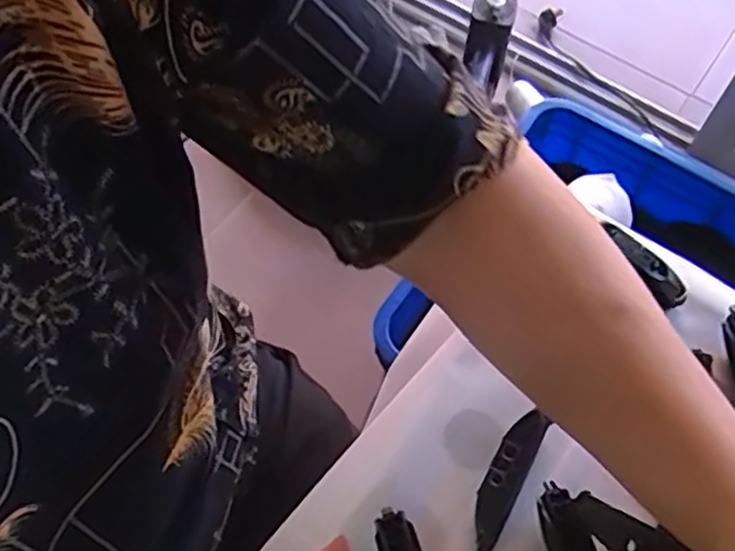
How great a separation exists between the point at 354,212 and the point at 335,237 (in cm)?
2.5

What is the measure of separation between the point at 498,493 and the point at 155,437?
168mm

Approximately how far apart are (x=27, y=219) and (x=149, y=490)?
6.13 inches

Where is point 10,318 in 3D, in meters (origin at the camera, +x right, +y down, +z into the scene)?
(-0.118, 0.014, 0.246)

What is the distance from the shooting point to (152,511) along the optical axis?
347 millimetres

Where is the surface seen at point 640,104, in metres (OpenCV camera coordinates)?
(0.464, -0.290, 1.229)

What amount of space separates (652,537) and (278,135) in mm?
248

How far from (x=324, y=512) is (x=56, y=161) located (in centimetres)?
22.2

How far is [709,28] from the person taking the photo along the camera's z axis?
55.34 inches

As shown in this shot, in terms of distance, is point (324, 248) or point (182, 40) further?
point (324, 248)

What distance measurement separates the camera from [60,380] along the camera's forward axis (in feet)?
0.891

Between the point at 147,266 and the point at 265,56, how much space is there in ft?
0.328

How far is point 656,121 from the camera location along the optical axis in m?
1.225

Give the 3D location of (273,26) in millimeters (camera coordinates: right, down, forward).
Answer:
(-30, -80, 240)

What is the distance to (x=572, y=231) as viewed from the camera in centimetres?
29.4

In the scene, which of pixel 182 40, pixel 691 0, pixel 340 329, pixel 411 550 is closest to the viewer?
pixel 182 40

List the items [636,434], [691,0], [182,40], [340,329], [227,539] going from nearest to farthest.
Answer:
[182,40], [636,434], [227,539], [340,329], [691,0]

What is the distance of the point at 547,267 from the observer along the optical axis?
11.47 inches

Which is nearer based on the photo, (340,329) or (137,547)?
(137,547)

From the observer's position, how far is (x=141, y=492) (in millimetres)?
332

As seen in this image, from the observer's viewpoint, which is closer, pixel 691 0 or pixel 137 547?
pixel 137 547

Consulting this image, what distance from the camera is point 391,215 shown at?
300 millimetres

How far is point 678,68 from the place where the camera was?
1425 mm
